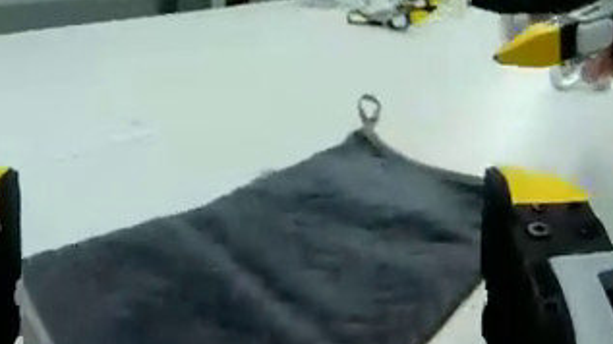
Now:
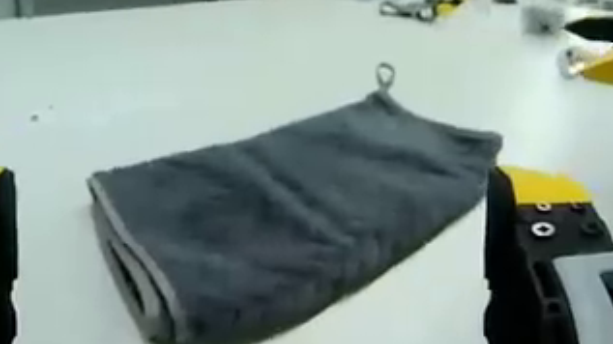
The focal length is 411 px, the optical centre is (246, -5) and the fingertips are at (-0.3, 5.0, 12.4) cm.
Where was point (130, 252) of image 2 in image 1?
out of view
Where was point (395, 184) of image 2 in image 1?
[394, 261]
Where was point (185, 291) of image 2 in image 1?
out of view
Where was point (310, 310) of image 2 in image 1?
out of view
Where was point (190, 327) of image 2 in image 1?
out of view
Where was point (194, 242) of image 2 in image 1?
out of view
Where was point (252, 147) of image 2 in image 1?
[207, 219]
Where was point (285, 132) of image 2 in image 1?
[249, 194]
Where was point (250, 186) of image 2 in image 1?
[208, 277]
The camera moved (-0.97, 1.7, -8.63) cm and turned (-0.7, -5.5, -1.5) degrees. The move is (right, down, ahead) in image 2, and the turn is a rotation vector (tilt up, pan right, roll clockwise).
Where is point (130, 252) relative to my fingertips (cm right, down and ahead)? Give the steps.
In image 1: out of view, so can't triangulate
Depth by eye ≈ 20.9 cm
Right of the camera ≈ -7.1 cm
Down from the camera ≈ 15.8 cm
Offset = (right, down, depth) − fingertips = (-7.1, 15.8, 20.9) − (-0.3, 5.0, 12.4) = (-6.8, 10.8, 8.5) cm
Would closing now pinch that exact spot? no
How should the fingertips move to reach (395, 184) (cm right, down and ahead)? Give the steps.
In image 1: (394, 261)
Lens distortion: too large to triangulate
Depth by eye ≈ 28.3 cm
Right of the camera ≈ 11.7 cm
Down from the camera ≈ 14.8 cm
Offset = (right, down, depth) − fingertips = (11.7, 14.8, 28.3) − (-0.3, 5.0, 12.4) = (12.0, 9.8, 15.9) cm
Would closing now pinch that exact spot? no
